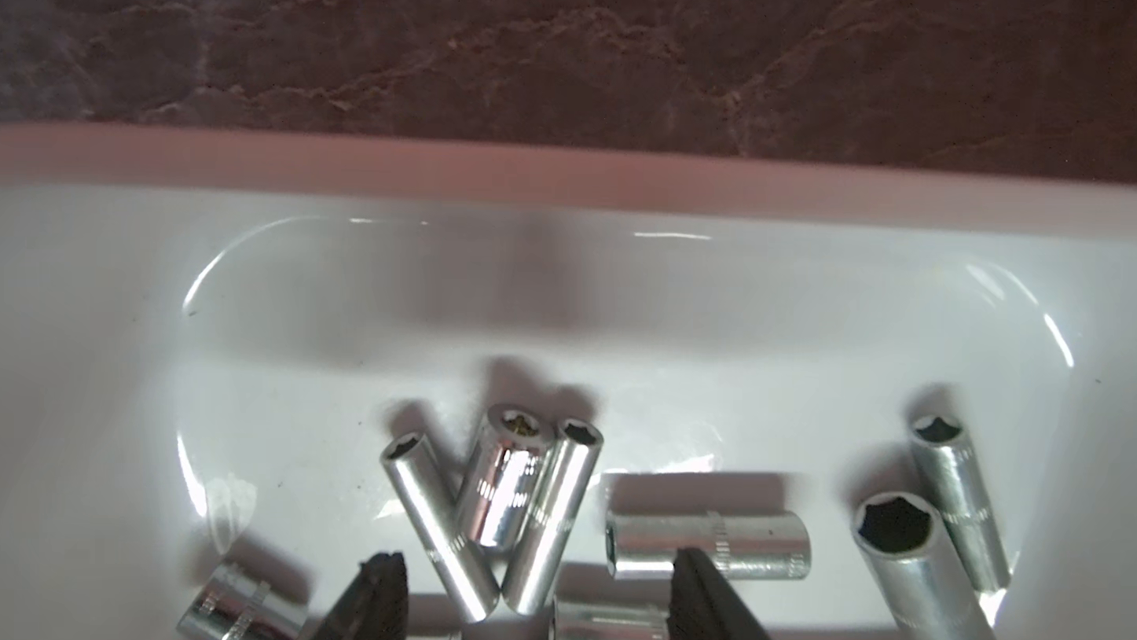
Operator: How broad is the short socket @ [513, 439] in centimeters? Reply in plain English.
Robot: About 1.6 centimeters across.
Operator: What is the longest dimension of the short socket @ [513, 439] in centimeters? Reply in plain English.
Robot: Approximately 3.2 centimeters.
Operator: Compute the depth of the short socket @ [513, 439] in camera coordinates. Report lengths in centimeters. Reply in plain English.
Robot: 12.1 centimeters.
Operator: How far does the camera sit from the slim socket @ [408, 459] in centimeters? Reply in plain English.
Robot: Looks like 12.5 centimeters.
